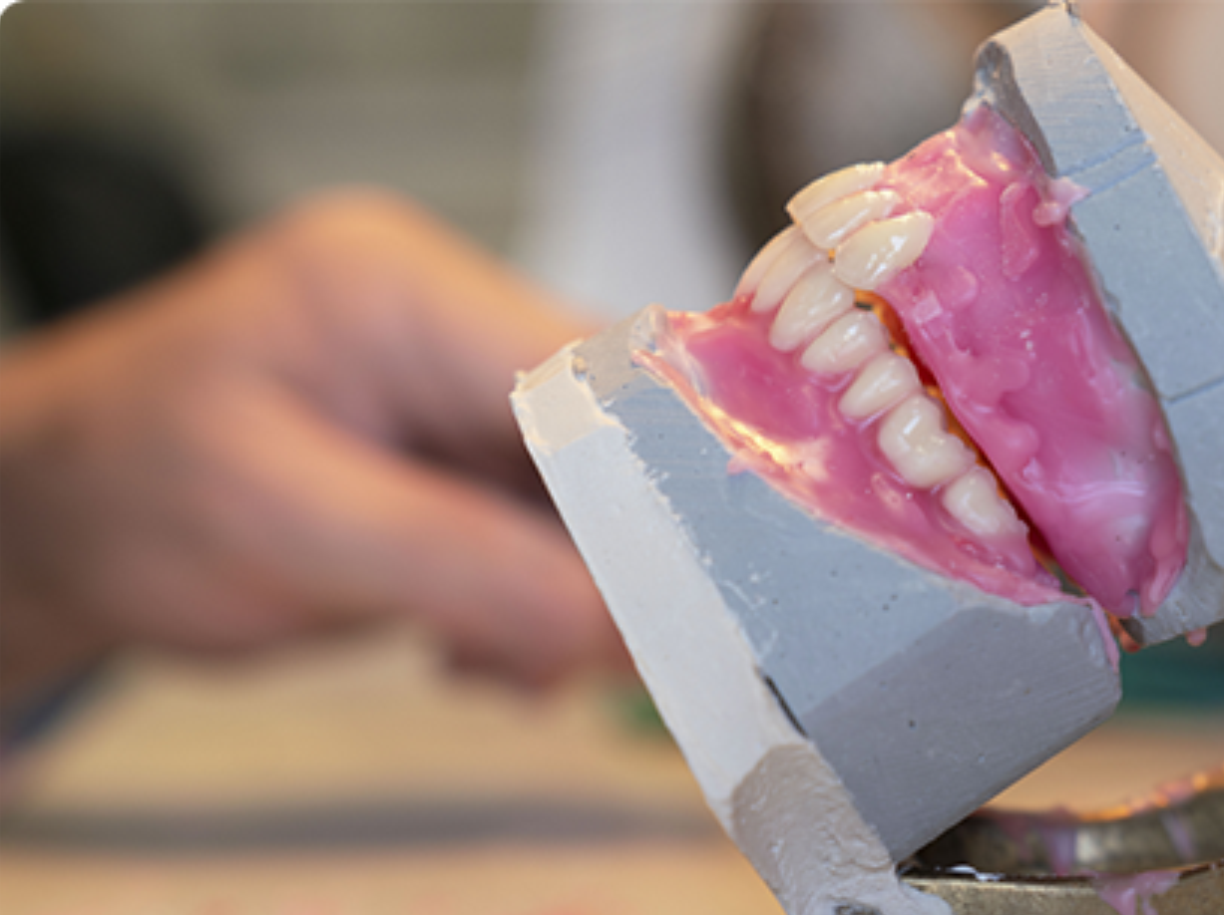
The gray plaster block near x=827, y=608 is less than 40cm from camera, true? yes
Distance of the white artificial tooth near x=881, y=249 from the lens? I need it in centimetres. 15.9cm
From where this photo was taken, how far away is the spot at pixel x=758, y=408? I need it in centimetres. 16.7cm
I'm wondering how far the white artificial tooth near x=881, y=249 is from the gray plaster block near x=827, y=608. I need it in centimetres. 3.5cm
